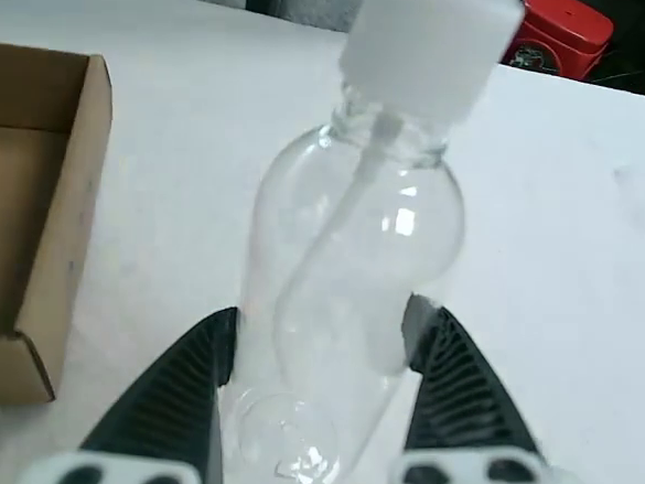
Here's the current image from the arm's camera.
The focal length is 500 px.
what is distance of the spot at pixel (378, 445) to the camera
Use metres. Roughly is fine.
~0.21 m
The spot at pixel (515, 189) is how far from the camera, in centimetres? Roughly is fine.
~35 cm
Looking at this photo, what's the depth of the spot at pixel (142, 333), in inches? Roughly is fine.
~8 in
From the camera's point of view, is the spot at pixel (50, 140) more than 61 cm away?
No
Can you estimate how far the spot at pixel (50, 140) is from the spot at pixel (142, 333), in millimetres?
~128 mm
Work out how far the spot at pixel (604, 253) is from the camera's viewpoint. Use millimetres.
~332 mm
